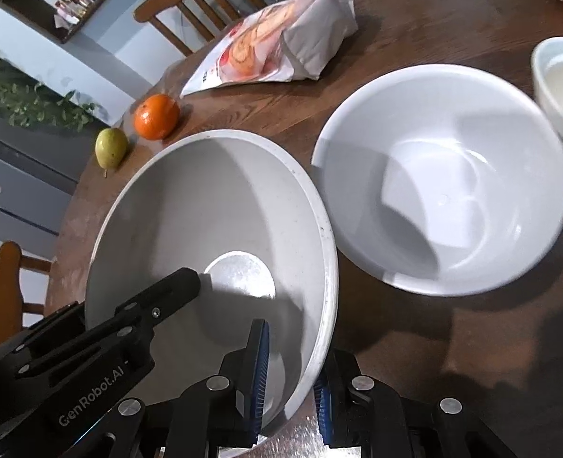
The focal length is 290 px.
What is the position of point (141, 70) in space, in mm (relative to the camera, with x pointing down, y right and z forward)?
(-810, -700, 1195)

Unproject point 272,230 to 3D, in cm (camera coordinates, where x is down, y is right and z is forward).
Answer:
(0.1, -0.4, 14.0)

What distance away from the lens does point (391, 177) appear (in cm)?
15.9

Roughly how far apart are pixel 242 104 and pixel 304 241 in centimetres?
21.4

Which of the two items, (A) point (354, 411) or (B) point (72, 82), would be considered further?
(B) point (72, 82)

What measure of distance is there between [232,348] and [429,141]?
0.541ft

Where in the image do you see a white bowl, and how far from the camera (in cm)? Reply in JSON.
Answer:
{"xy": [440, 180], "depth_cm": 14.5}

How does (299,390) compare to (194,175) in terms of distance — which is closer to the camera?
(299,390)

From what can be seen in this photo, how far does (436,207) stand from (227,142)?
0.112 meters

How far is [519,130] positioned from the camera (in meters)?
0.098

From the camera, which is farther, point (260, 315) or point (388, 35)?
point (388, 35)

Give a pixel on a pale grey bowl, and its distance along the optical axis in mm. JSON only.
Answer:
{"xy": [213, 213], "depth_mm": 155}

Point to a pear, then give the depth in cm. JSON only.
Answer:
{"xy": [110, 147], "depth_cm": 38.0}

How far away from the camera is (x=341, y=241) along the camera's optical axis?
0.378 ft

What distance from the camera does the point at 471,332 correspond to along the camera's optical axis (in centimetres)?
11.3

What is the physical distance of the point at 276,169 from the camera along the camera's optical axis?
114 mm

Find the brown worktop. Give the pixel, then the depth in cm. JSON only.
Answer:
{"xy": [478, 354], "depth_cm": 10.7}

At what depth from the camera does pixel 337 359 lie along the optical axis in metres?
0.088

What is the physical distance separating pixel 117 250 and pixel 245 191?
8.5 cm

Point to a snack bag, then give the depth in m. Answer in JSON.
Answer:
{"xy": [280, 42], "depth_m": 0.194}

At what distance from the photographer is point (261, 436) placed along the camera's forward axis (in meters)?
0.076

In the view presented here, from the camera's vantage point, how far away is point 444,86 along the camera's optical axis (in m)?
0.123
